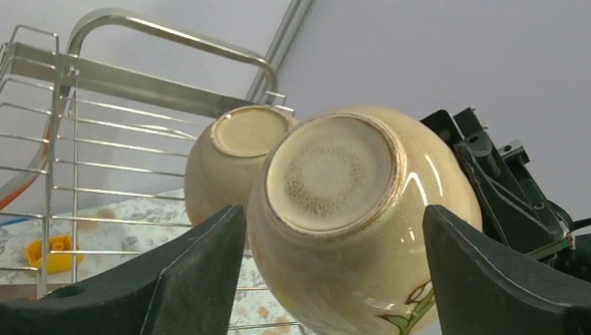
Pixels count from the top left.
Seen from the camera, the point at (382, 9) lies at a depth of 69cm.
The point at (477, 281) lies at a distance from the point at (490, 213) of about 14cm.
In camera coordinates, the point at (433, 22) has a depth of 64cm.
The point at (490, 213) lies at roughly 21cm from the camera.
